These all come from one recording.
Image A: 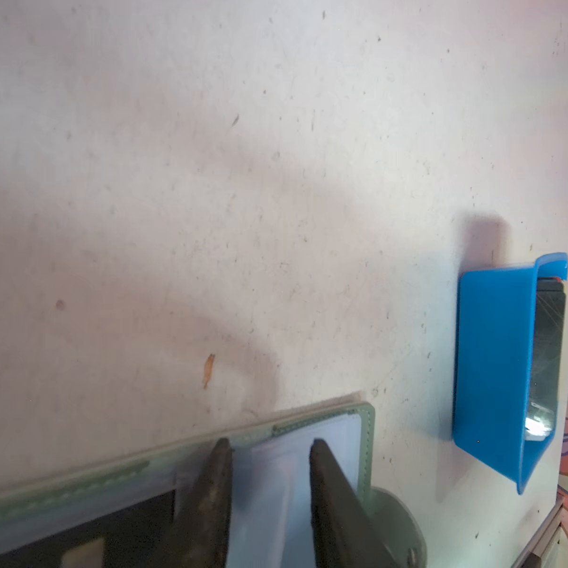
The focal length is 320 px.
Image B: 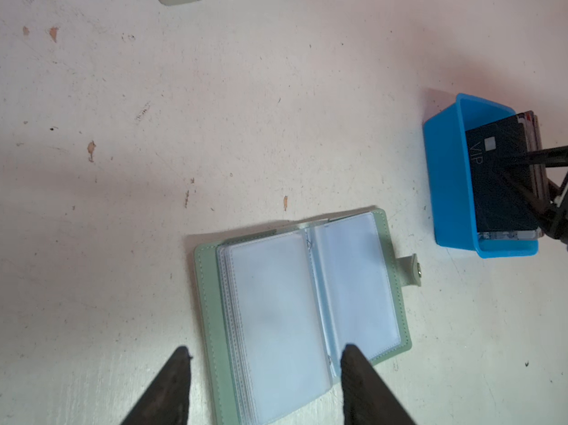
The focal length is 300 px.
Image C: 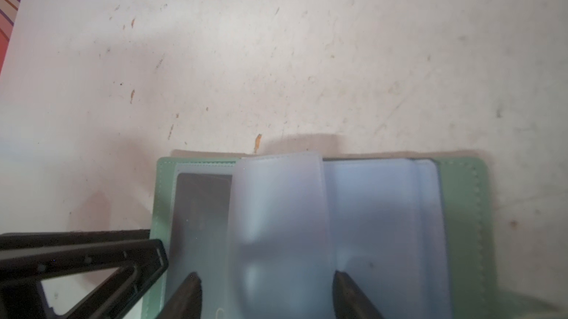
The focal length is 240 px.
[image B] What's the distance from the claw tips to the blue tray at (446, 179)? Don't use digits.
Twenty-four centimetres.
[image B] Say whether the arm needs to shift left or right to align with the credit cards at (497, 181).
Right.
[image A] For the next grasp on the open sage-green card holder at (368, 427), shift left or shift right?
Right.
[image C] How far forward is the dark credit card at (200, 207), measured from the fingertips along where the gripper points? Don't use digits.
Four centimetres.
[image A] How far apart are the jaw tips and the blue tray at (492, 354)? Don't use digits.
Sixteen centimetres.
